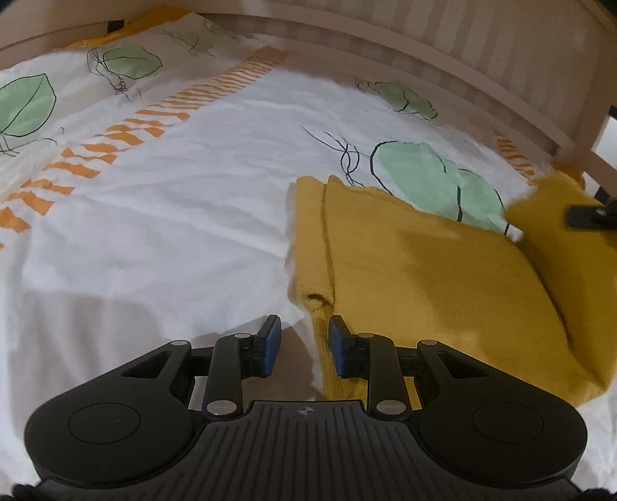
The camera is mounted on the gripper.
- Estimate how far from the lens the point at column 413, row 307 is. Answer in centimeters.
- 17.1 cm.
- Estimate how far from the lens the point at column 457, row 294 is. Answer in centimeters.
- 19.0 cm.
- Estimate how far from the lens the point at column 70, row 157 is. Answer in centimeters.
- 22.2 cm.
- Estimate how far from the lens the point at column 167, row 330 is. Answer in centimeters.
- 13.3 cm.
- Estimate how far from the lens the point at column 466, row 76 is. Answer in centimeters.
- 79.9 cm.
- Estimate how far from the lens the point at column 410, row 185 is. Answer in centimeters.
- 34.8 cm.
